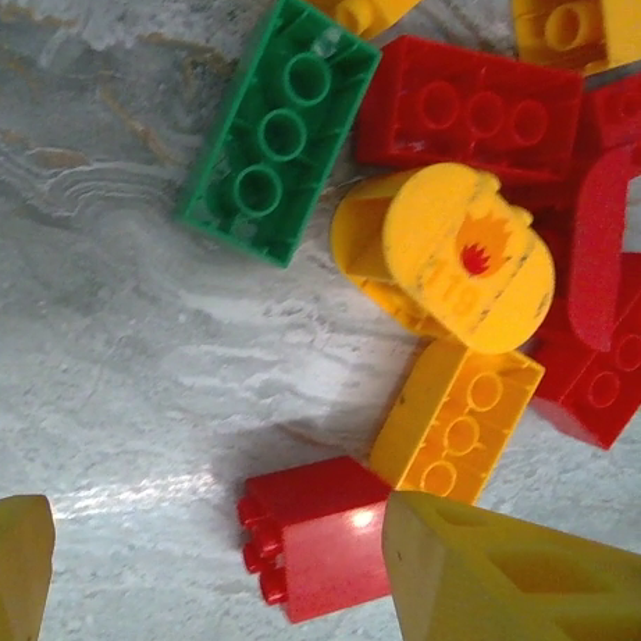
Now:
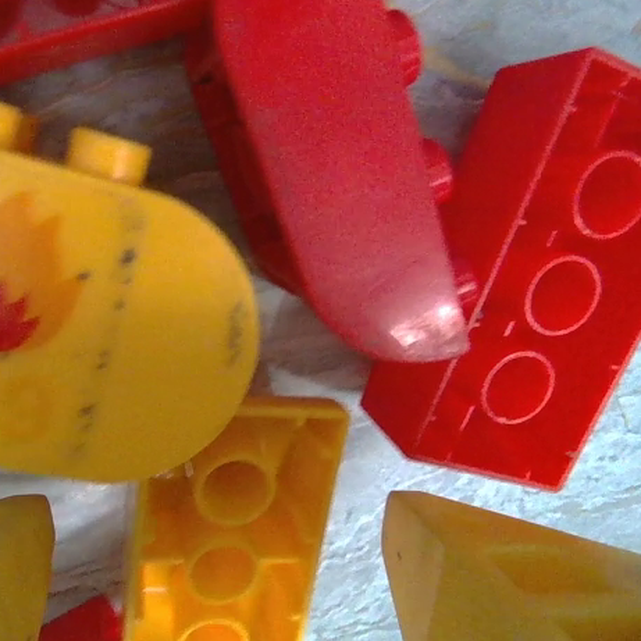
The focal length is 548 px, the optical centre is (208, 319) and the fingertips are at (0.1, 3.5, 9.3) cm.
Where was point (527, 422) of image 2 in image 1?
[603, 408]
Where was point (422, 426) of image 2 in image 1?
[564, 393]
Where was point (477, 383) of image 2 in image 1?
[589, 381]
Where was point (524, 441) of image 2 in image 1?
[600, 418]
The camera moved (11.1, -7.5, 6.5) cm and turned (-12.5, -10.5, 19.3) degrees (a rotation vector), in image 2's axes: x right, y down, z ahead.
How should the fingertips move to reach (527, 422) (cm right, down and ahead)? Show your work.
In image 1: (603, 408)
Lens distortion: small
With the camera's turn undone = (603, 408) rotated by (12.5, 10.5, -19.3) degrees = (776, 114)
Disparity in y = 114 - 422 = -308 px
Pixels from centre = 114 - 319 = -205 px
Depth = (focal length * move down - pixels from centre * move ahead) / disparity = (548 * (-7.5) - (-205) * 6.5) / (-308) = (-4110 - (-1332.5)) / (-308) = -2777.5 / (-308) = 9.0 cm
Right of the camera = (x - centre x) * depth / focal length = (527 - 208) * 9.0 / 548 = 5.2 cm
Down from the camera = (y - centre y) * depth / focal length = (422 - 319) * 9.0 / 548 = 1.7 cm
From the fingertips = (right, down, depth) - fingertips = (5.2, 1.7, 9.0) - (0.1, 3.5, 9.3) = (5.1, -1.8, -0.3) cm
Is that point where the fingertips would close? no
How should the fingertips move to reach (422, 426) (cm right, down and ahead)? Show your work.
In image 1: (564, 393)
Lens distortion: small
With the camera's turn undone = (564, 393) rotated by (12.5, 10.5, -19.3) degrees = (720, 114)
Disparity in y = 114 - 426 = -312 px
Pixels from centre = 114 - 319 = -205 px
Depth = (focal length * move down - pixels from centre * move ahead) / disparity = (548 * (-7.5) - (-205) * 6.5) / (-312) = (-4110 - (-1332.5)) / (-312) = -2777.5 / (-312) = 8.9 cm
Right of the camera = (x - centre x) * depth / focal length = (422 - 208) * 8.9 / 548 = 3.5 cm
Down from the camera = (y - centre y) * depth / focal length = (426 - 319) * 8.9 / 548 = 1.7 cm
From the fingertips = (right, down, depth) - fingertips = (3.5, 1.7, 8.9) - (0.1, 3.5, 9.3) = (3.4, -1.8, -0.4) cm
Is that point where the fingertips would close? maybe
